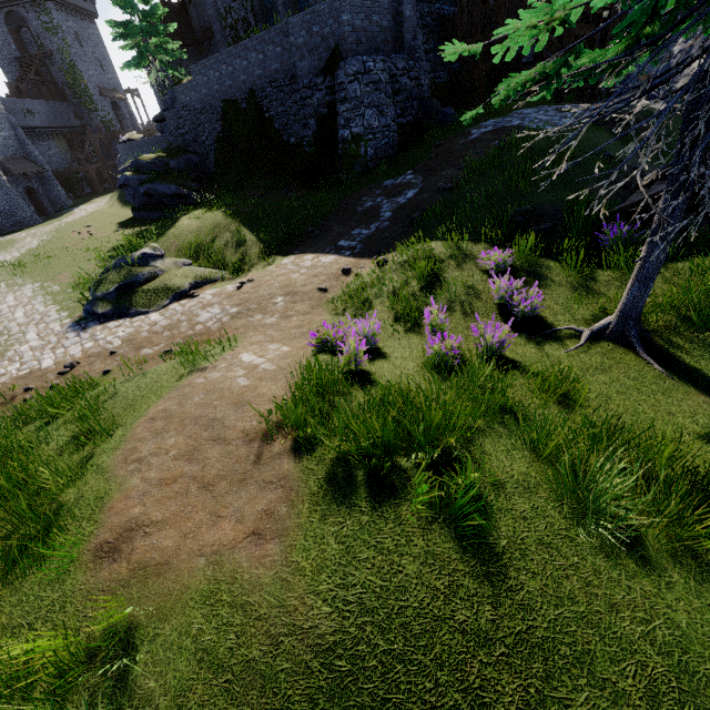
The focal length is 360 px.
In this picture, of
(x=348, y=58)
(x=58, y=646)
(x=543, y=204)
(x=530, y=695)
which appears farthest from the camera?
(x=348, y=58)

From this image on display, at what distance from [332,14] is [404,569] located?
745 inches

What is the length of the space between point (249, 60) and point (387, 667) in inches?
951

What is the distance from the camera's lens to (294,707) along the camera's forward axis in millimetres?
2434

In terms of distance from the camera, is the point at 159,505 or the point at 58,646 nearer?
the point at 58,646

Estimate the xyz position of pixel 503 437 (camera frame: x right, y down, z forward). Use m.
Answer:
(1.60, 0.89, 3.84)

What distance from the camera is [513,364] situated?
17.7 ft

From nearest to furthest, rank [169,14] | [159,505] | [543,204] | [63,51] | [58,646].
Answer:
1. [58,646]
2. [159,505]
3. [543,204]
4. [169,14]
5. [63,51]

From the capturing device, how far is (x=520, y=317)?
251 inches

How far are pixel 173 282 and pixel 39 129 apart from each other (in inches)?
1868

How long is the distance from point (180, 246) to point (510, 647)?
17.5 metres

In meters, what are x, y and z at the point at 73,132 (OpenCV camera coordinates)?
(-36.84, -29.14, 46.50)

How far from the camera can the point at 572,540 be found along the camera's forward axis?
2.88m

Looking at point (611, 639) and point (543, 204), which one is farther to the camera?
point (543, 204)

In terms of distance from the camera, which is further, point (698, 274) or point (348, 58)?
point (348, 58)

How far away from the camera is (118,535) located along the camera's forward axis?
11.6 feet

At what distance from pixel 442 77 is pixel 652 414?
20.6 m

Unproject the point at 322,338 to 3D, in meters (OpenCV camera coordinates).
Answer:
(-0.59, -0.29, 6.43)

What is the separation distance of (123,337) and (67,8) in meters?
63.6

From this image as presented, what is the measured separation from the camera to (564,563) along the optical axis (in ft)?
9.09

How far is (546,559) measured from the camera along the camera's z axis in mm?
2797

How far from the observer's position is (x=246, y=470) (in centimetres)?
401

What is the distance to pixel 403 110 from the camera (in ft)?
52.8
